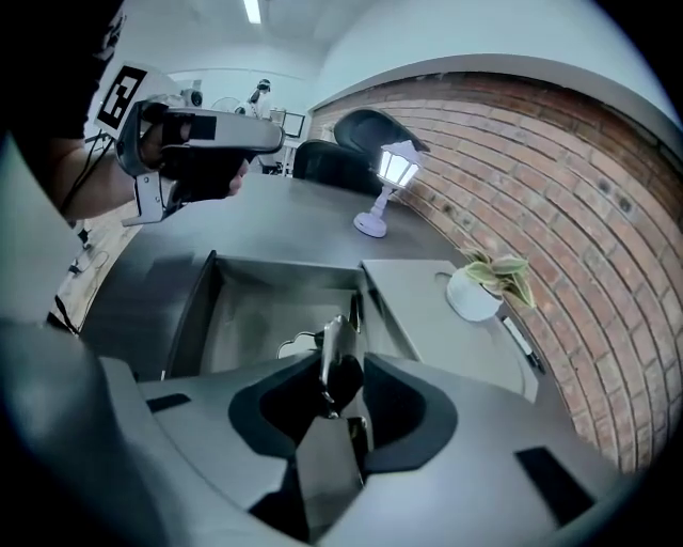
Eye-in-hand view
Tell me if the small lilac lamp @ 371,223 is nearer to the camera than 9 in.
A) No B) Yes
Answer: A
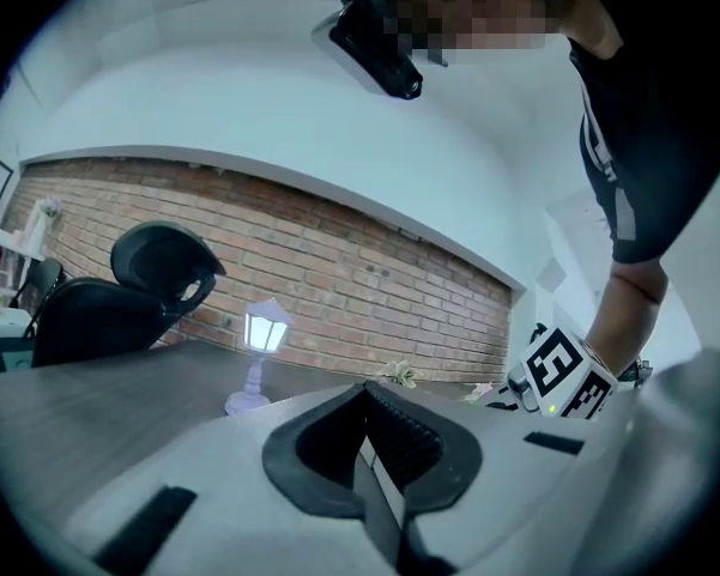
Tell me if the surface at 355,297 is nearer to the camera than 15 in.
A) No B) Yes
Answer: A
